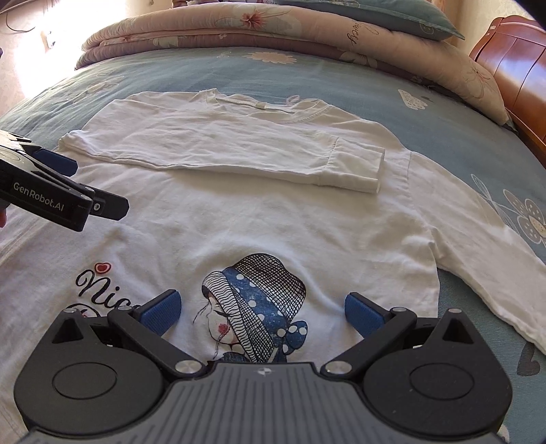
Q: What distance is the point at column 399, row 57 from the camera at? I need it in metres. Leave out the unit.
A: 0.55
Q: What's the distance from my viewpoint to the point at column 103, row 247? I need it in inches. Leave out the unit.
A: 6
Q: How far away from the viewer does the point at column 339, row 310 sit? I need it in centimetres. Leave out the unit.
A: 14
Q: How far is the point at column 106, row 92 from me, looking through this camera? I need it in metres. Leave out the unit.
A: 0.42
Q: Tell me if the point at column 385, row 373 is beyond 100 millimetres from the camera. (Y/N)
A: N.
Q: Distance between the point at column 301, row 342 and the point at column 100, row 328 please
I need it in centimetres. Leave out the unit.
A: 10
